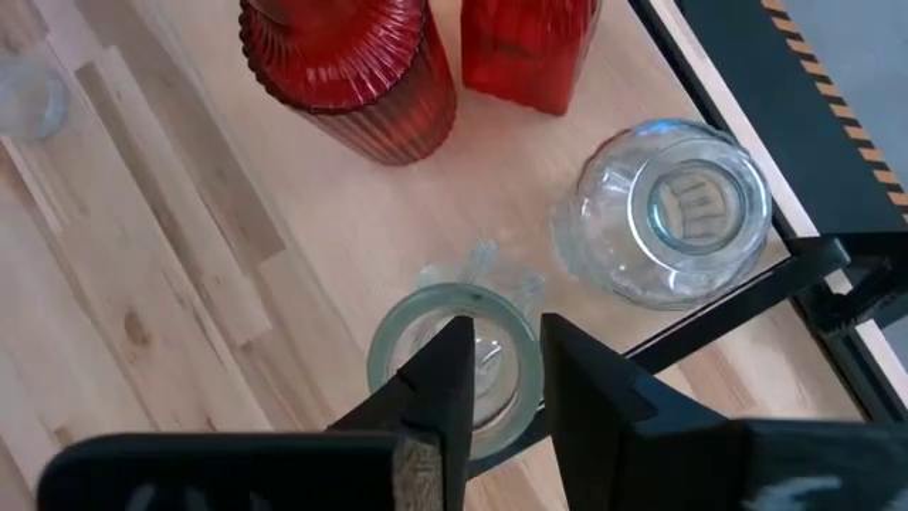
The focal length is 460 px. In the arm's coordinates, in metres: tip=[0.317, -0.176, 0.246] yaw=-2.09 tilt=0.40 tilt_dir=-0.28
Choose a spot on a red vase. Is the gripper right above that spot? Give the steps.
Red vase: pixel (525, 36)
Where the gripper would land: (510, 290)
Error right in the picture ≈ 0.006 m
Error up in the picture ≈ 0.096 m
Picture right, in the arm's axes = (cos(yaw), sin(yaw)) = (cos(-2.09), sin(-2.09)) = (-0.496, -0.868)
Picture up, in the arm's axes = (-sin(yaw), cos(yaw)) = (0.868, -0.496)
Move = error right × picture right + error up × picture up = 0.006 × (-0.496, -0.868) + 0.096 × (0.868, -0.496) = (0.080, -0.053) m
New position = tip + move = (0.317, -0.176) + (0.080, -0.053) = (0.397, -0.229) m
Distance to move = √(0.080² + (-0.053)²) = 0.096 m
Lined up (within 0.02 m)? 0.096 ≥ 0.02, so no
